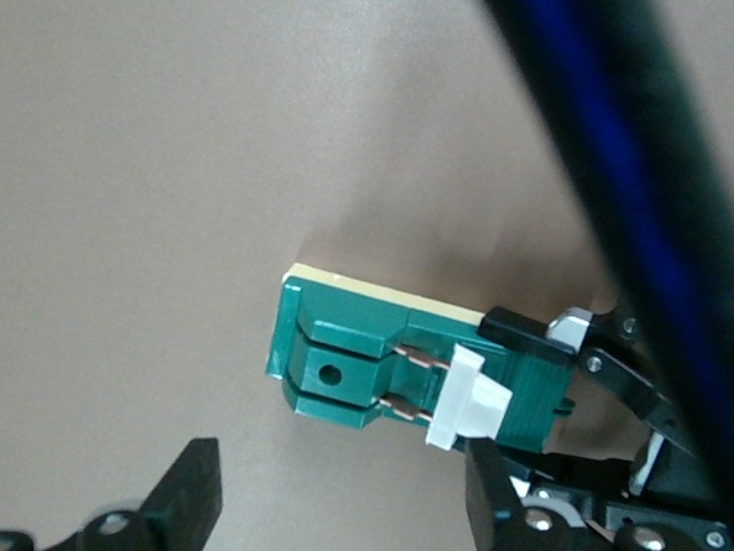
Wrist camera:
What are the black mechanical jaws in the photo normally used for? They are used for gripping and holding objects.
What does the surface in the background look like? Plain greyish-beige
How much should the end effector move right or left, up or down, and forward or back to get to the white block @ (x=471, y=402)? 45mm to the right / 3mm up / 43mm forward
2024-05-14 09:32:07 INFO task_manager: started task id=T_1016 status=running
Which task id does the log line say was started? T_1016
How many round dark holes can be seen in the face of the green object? One
